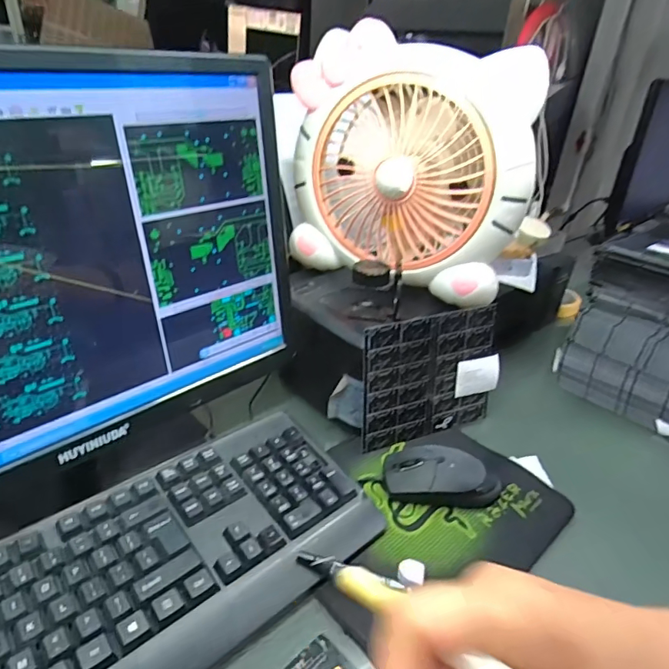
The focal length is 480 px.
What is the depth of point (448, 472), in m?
0.45
